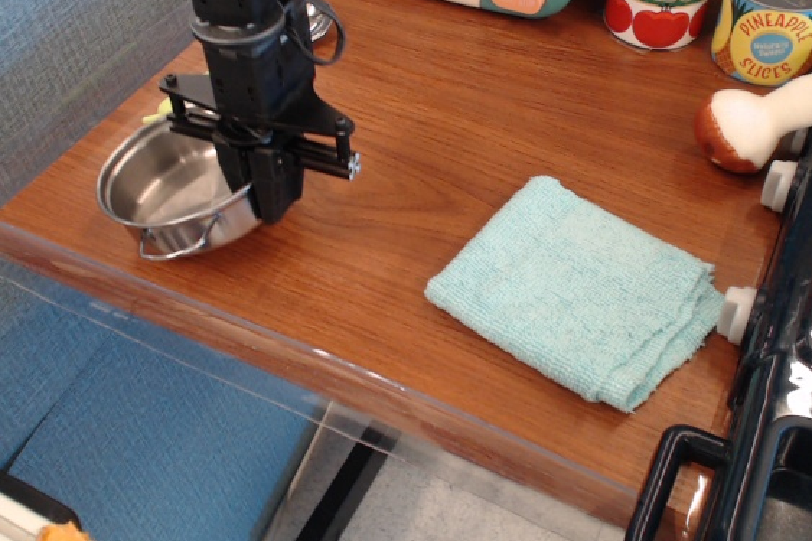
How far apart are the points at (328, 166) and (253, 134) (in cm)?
4.2
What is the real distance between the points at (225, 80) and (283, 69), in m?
0.03
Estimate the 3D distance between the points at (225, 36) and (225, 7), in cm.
1.2
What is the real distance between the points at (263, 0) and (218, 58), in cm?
3.5
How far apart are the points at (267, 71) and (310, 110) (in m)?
0.03
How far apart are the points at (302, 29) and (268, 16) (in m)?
0.03
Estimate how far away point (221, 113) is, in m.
0.41
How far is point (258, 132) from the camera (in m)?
0.42
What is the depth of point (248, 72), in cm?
38.4
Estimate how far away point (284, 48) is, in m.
0.40
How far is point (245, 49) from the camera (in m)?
0.38
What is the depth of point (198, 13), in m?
0.37
